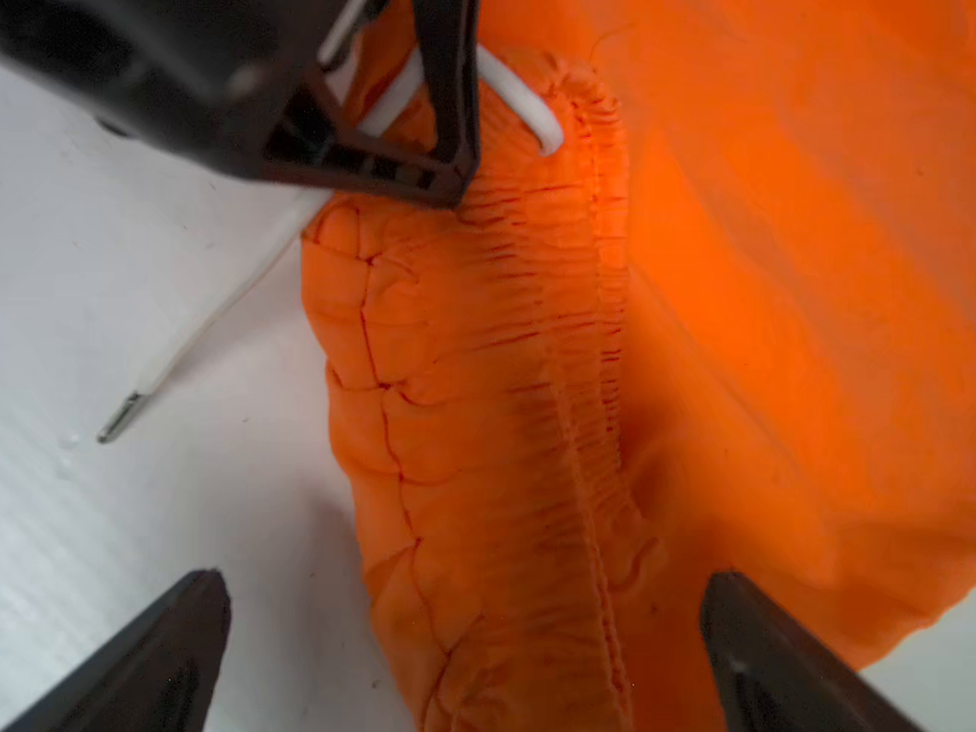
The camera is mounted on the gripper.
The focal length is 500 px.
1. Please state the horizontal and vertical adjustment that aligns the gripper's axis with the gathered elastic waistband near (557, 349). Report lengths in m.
Right: 0.024 m, up: 0.023 m
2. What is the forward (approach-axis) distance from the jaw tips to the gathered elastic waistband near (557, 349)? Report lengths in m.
0.048 m
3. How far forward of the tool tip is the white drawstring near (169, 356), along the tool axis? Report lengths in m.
0.045 m
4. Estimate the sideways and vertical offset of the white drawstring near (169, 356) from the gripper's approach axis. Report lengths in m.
Left: 0.074 m, up: 0.022 m
